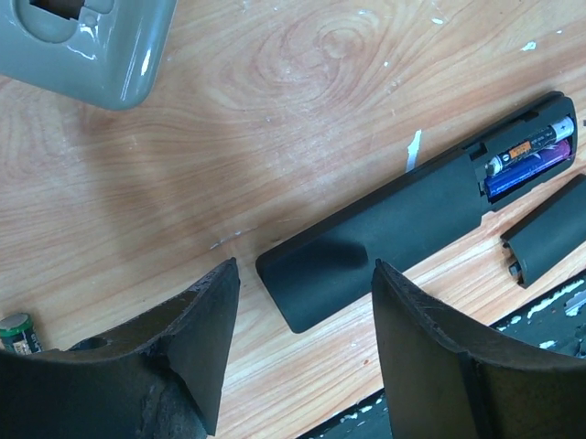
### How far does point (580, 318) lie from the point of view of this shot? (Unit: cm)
24.1 centimetres or so.

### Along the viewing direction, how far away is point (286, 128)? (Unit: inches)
The depth is 5.5 inches.

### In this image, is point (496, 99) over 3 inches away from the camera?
Yes

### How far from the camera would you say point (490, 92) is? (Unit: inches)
Roughly 6.3 inches from the viewpoint.

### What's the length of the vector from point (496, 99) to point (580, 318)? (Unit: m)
0.169 metres

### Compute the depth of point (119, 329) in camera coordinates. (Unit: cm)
About 8.4 centimetres from the camera.

